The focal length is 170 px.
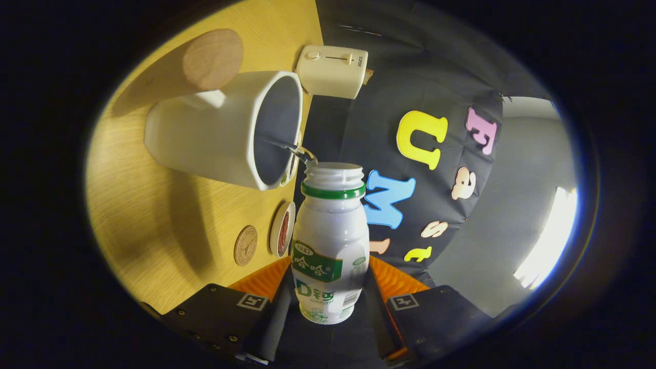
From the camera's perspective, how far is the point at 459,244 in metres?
1.06

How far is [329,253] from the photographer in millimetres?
92

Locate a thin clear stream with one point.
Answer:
[300, 150]

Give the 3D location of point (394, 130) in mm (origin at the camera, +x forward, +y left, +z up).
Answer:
(758, -318, 349)

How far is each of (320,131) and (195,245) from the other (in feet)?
2.43

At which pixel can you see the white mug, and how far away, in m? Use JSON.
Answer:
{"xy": [225, 130], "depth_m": 0.055}

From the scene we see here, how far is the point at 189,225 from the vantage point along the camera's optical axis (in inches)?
5.79

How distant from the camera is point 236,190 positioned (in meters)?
0.27

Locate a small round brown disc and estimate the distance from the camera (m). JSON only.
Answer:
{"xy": [245, 244], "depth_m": 0.298}

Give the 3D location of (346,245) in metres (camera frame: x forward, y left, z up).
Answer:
(0.093, -0.009, -0.036)

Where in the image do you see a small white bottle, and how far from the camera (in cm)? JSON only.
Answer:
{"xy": [330, 241], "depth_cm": 9.2}

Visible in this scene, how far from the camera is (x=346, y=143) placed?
783 mm

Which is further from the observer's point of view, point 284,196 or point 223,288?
point 284,196

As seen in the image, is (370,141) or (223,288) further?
(370,141)

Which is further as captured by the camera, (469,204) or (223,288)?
(469,204)

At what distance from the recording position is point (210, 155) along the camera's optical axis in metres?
0.06

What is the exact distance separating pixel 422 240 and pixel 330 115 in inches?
42.52

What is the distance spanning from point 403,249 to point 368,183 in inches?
24.87

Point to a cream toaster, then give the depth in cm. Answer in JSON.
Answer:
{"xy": [333, 70], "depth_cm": 30.5}

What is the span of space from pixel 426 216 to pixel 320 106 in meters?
0.96

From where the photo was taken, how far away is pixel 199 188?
165 mm

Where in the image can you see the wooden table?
(154,205)

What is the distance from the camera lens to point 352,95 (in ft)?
1.49
